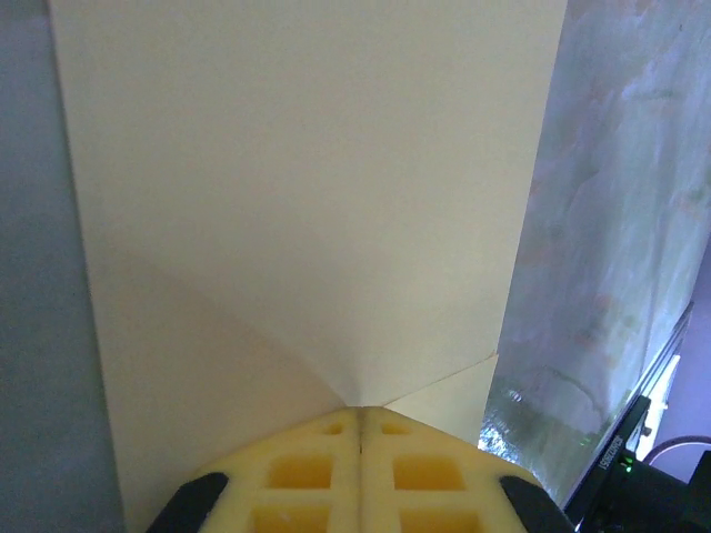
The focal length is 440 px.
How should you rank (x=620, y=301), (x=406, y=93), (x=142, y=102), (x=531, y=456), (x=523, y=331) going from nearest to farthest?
(x=142, y=102)
(x=406, y=93)
(x=523, y=331)
(x=531, y=456)
(x=620, y=301)

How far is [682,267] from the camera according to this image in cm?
38.6

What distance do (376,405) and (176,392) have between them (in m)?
0.042

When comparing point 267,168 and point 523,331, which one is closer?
point 267,168

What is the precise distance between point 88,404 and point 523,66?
112mm

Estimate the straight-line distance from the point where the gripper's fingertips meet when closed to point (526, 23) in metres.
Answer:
0.095

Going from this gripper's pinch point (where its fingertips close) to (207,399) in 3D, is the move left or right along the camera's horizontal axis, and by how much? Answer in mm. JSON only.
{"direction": "left", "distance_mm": 24}

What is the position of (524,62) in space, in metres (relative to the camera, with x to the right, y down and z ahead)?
(0.041, -0.049, 0.105)

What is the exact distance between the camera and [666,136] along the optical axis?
0.727 feet

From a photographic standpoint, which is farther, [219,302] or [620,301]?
[620,301]

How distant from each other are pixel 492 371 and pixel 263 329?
9.5cm

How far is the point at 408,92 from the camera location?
0.259 ft

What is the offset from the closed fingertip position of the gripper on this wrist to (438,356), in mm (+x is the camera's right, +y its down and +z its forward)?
(20, -6, 18)

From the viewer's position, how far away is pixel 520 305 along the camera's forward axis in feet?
0.469

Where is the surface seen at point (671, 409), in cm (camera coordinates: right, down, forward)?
(44.1, 20.0, 60.3)

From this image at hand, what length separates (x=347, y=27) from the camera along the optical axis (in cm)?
6.6

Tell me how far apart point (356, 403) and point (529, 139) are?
0.270ft

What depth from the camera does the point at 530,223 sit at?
0.131 metres

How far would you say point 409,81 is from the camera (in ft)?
0.258

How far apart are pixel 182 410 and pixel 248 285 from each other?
0.068ft

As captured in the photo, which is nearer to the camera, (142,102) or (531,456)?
(142,102)

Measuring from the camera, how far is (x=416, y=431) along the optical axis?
0.078m

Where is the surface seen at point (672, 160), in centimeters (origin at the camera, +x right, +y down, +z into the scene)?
(18.3, -6.1, 24.9)

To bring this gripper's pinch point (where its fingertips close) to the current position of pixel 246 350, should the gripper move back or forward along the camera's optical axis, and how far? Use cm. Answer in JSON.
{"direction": "back", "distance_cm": 2.5}

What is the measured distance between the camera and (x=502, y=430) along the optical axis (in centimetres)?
16.3

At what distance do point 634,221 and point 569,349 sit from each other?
0.261 feet

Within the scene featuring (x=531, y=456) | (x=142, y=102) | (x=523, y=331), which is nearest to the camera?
(x=142, y=102)
